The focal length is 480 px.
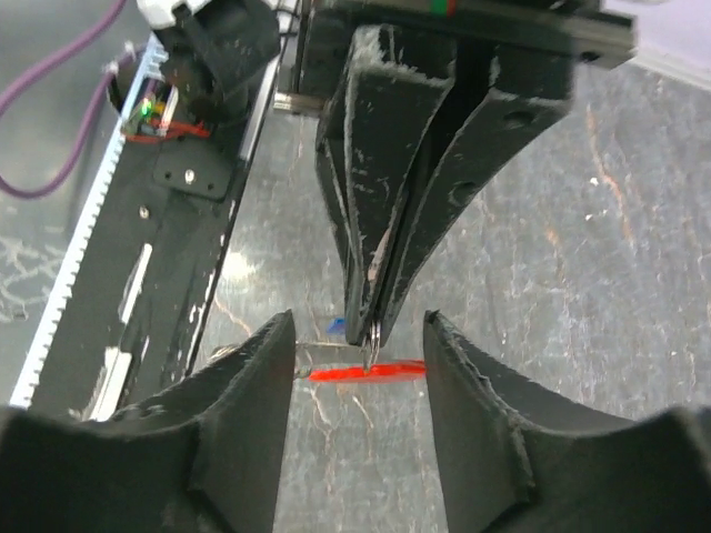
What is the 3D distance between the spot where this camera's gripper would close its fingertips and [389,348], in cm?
32.4

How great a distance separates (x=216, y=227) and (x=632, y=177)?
484mm

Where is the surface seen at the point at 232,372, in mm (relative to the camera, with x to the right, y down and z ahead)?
(-24, 21, 95)

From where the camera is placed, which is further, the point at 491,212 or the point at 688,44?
the point at 688,44

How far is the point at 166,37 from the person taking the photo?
35.6 centimetres

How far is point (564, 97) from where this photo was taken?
0.109 meters

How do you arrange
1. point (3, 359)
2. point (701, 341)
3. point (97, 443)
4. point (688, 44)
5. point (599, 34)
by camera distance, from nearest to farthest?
point (97, 443) < point (599, 34) < point (3, 359) < point (701, 341) < point (688, 44)

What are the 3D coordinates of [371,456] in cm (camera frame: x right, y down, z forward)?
(1.5, 17.5, 43.9)

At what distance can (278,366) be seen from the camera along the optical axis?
0.385 feet

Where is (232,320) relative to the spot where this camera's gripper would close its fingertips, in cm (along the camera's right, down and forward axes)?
(-11.4, 3.2, 29.4)

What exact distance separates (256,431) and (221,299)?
366 millimetres

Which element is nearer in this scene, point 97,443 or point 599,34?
point 97,443

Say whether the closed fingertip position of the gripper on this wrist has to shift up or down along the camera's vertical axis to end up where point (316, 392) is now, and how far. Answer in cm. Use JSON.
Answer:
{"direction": "down", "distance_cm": 9.9}

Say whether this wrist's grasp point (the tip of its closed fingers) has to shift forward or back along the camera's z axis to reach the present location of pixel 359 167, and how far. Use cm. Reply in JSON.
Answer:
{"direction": "back", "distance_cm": 1.8}

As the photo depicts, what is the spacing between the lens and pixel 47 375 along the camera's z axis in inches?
15.78

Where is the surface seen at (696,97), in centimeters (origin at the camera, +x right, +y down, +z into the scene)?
(44.8, -22.3, 61.8)

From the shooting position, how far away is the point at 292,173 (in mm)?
486

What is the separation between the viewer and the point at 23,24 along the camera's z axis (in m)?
0.463

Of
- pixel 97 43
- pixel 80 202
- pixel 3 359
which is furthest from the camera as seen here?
pixel 97 43

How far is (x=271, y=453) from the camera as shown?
0.111m

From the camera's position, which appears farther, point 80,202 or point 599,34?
point 80,202

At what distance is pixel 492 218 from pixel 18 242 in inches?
17.88

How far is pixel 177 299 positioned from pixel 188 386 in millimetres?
371

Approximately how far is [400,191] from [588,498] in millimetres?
105

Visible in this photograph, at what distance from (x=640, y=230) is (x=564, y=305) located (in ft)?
0.472

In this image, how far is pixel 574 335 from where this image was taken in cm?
50.7

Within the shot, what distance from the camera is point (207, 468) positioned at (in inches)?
2.60
